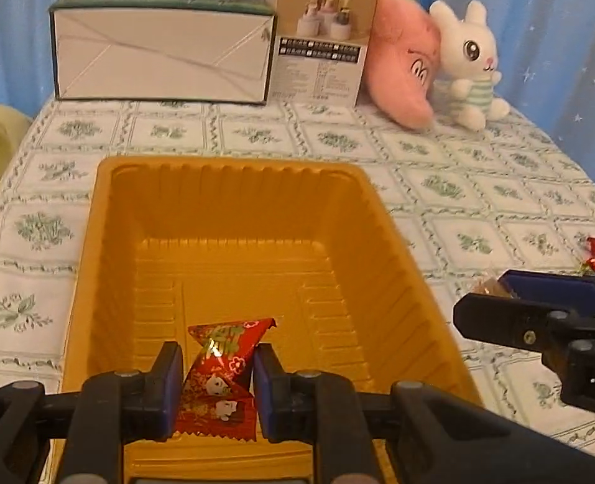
Distance between the plush rabbit at (468, 66) and the candy wrapper at (223, 381) please
Reply in plain English.
My estimate is 61.3 centimeters.

closer one? the tray at (238, 196) / the surface at (191, 392)
Reply in plain English.
The surface at (191, 392).

Which is more close to camera, the clothed table at (468, 196) or the candy wrapper at (223, 381)? Reply in plain English.
The candy wrapper is the nearer one.

What's the as-the-crow-flies distance from the surface at (518, 81) to the tray at (238, 196)? Reply in plain English.
Close to 82.5 centimeters.

What's the 3D distance the clothed table at (468, 196) to the surface at (398, 269)? Reply in plain English.
Around 24.7 centimeters, point to point.

Farther one, the plush rabbit at (468, 66) or the surface at (65, 140)? Reply in plain English.
My answer is the plush rabbit at (468, 66).

